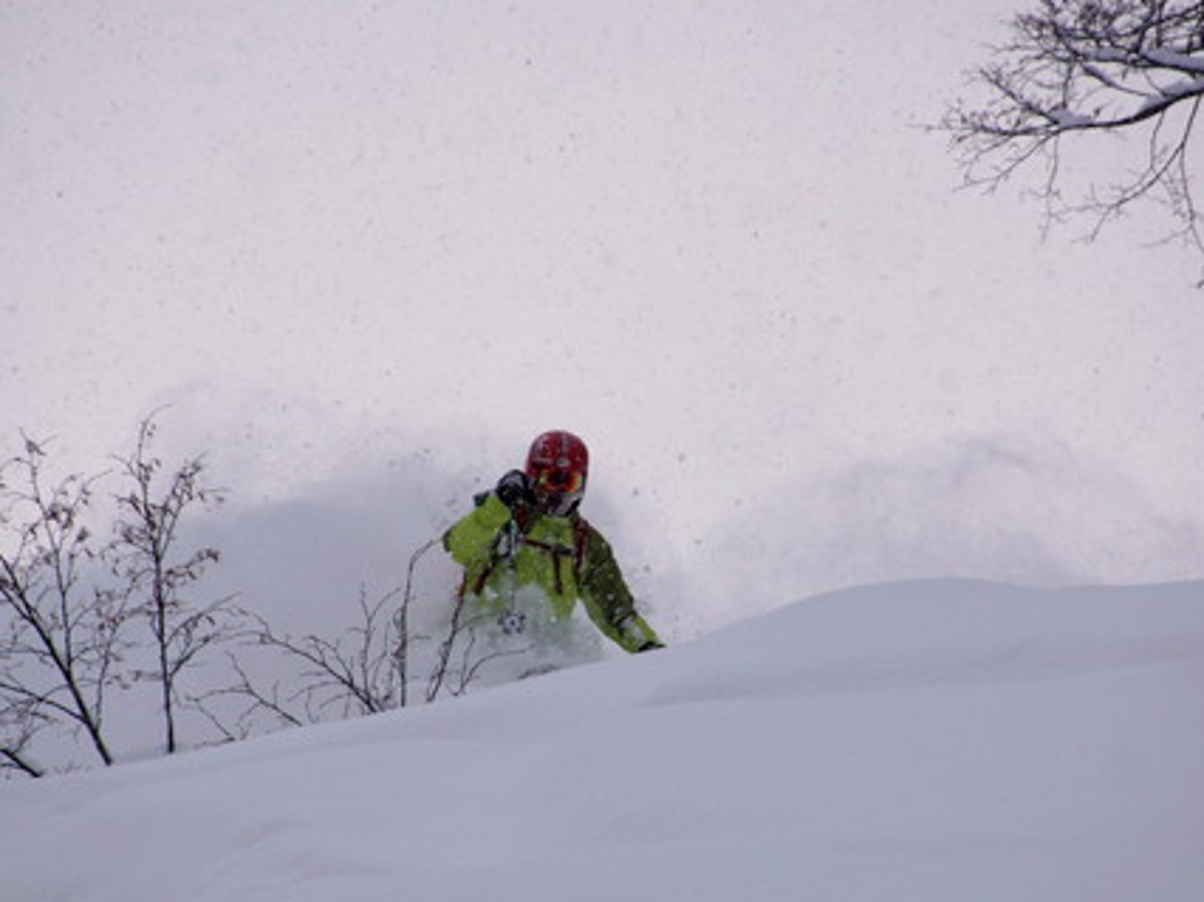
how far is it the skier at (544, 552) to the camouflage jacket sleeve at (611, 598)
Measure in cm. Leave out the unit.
30.2
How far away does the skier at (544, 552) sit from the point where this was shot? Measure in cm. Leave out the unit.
400.2
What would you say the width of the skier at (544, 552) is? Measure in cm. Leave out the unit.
57.4
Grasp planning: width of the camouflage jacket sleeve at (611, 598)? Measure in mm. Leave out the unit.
173
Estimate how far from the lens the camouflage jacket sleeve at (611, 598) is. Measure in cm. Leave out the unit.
401.6
